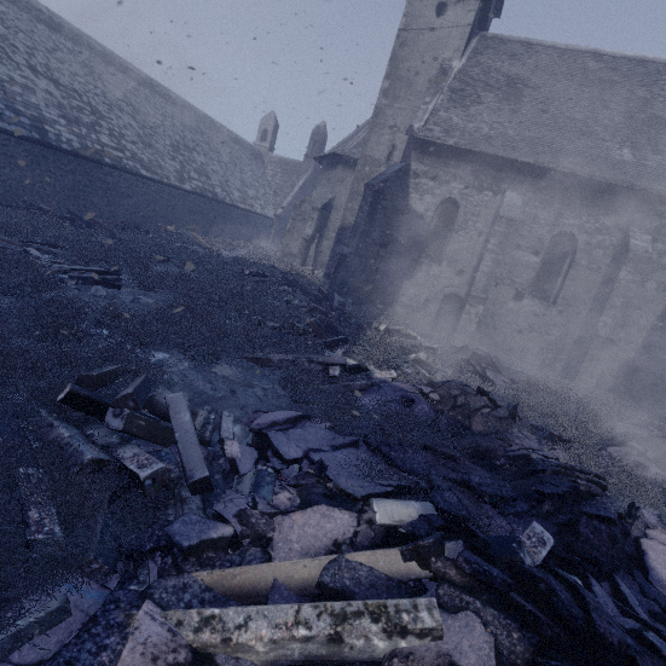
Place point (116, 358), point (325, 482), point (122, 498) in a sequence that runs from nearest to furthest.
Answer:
1. point (122, 498)
2. point (325, 482)
3. point (116, 358)

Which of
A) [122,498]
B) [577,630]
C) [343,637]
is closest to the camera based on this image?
[343,637]

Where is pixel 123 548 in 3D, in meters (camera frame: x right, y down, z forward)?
(-1.35, 1.39, 2.47)

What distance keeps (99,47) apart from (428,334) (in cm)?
2393

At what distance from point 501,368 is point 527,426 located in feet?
15.2

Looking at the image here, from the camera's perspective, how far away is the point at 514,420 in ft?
21.1

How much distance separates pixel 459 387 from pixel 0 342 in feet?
21.7

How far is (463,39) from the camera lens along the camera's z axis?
653 inches

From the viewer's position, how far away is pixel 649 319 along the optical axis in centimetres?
1399

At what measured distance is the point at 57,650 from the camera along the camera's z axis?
6.48 feet

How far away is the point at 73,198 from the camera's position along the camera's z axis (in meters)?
16.3

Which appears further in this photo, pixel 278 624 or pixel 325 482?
pixel 325 482

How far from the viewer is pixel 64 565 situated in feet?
7.72

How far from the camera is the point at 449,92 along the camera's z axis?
16095 millimetres

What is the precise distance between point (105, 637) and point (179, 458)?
5.73ft

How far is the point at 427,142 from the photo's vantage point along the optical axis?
1519cm

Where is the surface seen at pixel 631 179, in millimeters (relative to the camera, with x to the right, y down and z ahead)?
(10128, -5207, 13370)

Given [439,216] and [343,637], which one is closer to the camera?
[343,637]

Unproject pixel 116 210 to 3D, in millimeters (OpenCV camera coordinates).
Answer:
(-10512, -5912, 18559)

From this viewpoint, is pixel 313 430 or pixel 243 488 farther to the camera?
pixel 313 430

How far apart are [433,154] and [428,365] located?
9262mm

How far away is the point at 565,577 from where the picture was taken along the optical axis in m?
2.89

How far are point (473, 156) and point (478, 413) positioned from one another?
39.3 feet
